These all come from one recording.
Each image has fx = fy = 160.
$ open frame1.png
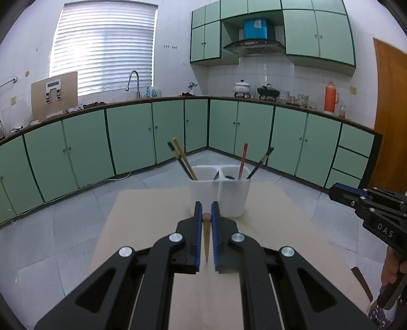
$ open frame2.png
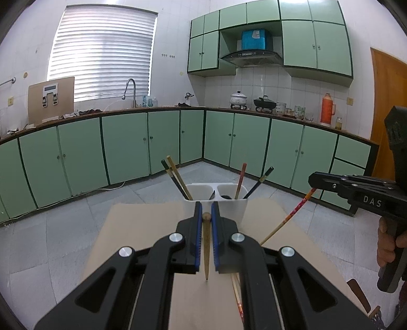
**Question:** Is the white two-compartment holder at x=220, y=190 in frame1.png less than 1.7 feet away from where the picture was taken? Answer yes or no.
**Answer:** Yes.

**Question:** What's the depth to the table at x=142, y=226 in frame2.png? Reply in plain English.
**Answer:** The camera sees the table at x=142, y=226 in frame2.png at a depth of 1.3 feet.

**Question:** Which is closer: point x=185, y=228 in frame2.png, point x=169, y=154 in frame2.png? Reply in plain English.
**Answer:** Of point x=185, y=228 in frame2.png and point x=169, y=154 in frame2.png, the shallower in depth is point x=185, y=228 in frame2.png.

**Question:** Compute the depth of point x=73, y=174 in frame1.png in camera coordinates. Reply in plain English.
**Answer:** The scene depth at point x=73, y=174 in frame1.png is 3.8 feet.

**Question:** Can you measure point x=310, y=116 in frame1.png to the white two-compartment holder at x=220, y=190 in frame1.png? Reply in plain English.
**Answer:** From point x=310, y=116 in frame1.png to the white two-compartment holder at x=220, y=190 in frame1.png it is 4.7 feet.

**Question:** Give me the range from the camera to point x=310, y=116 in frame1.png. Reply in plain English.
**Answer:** The distance between the camera and point x=310, y=116 in frame1.png comes out to 4.1 feet.

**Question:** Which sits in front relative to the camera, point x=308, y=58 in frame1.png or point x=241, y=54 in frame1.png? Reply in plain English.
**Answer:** Between point x=308, y=58 in frame1.png and point x=241, y=54 in frame1.png, the one more in the foreground is point x=308, y=58 in frame1.png.

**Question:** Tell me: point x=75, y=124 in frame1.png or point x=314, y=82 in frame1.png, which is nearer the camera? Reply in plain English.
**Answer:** Of point x=314, y=82 in frame1.png and point x=75, y=124 in frame1.png, the one nearer the lens is point x=75, y=124 in frame1.png.

